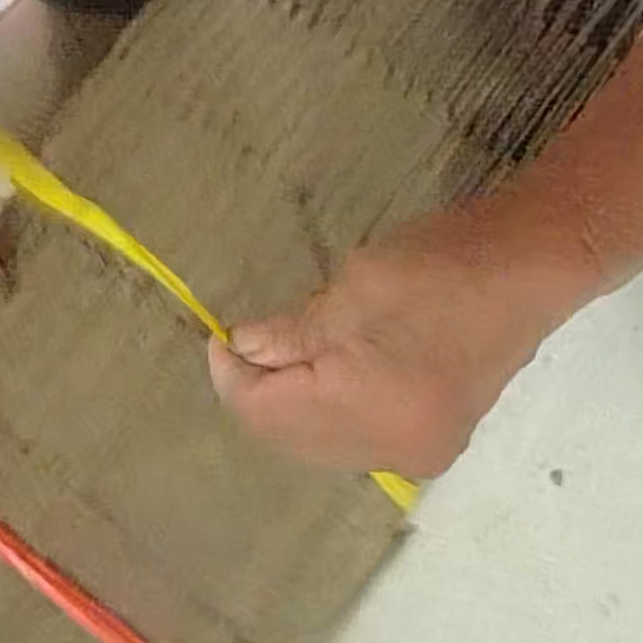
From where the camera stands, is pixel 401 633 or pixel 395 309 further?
pixel 401 633

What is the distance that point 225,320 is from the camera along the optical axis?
326mm

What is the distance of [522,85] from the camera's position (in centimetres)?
37.6

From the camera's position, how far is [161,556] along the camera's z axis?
300 millimetres

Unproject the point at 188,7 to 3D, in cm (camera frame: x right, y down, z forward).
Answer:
(-6.8, -16.0, 35.8)

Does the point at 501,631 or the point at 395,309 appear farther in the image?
the point at 501,631

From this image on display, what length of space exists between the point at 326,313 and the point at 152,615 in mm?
150

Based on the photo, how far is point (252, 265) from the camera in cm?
33.1

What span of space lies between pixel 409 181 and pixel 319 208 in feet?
0.151

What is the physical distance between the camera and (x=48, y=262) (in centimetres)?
31.7

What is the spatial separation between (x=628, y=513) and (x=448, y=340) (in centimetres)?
31.3

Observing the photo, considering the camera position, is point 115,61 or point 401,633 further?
point 401,633

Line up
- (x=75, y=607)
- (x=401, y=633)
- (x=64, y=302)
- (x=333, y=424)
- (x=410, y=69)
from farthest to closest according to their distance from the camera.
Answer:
(x=401, y=633) > (x=410, y=69) > (x=64, y=302) > (x=75, y=607) > (x=333, y=424)

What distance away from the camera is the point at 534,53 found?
38.2 cm

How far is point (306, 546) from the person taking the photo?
0.305m

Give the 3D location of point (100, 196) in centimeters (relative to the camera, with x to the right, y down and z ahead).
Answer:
(-10.1, -5.7, 32.5)

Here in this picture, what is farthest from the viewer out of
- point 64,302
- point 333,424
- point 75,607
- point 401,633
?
point 401,633

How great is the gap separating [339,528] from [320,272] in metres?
0.107

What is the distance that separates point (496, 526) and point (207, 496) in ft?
0.697

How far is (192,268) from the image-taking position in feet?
1.077

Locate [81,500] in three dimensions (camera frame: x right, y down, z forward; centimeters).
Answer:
(-9.8, 7.2, 30.0)

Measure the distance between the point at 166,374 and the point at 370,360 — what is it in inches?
5.53

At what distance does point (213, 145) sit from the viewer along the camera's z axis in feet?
1.120
